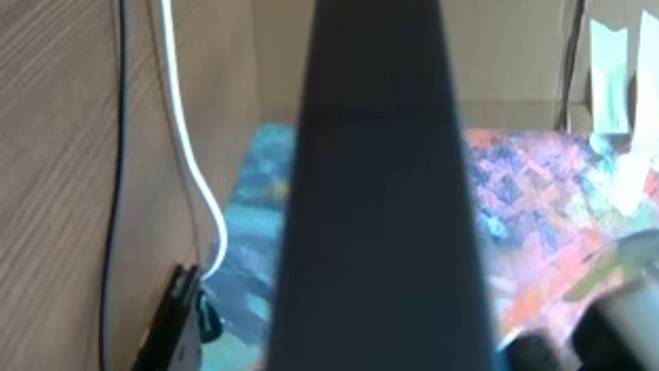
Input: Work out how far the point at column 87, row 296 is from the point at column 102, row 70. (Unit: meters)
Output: around 0.145 meters
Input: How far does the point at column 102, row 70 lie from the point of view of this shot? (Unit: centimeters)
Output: around 45.7 centimeters
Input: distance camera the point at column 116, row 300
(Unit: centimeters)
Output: around 50.2 centimeters
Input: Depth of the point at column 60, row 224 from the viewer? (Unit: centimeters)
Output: around 41.1 centimeters
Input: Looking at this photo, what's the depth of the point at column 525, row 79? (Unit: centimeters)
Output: around 94.2 centimeters
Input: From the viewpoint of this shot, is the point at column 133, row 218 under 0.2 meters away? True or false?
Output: false
